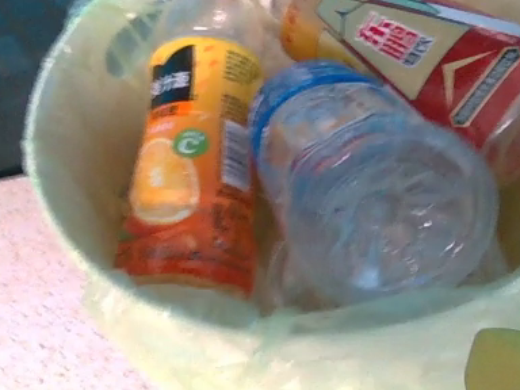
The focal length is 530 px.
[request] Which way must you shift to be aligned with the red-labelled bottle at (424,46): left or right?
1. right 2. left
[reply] 1
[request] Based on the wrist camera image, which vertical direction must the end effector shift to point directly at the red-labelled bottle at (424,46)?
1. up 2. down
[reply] 1
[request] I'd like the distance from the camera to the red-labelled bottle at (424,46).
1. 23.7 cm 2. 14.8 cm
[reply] 1
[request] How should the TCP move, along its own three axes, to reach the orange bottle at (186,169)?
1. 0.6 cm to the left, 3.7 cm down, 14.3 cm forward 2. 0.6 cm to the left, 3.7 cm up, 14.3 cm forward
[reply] 1
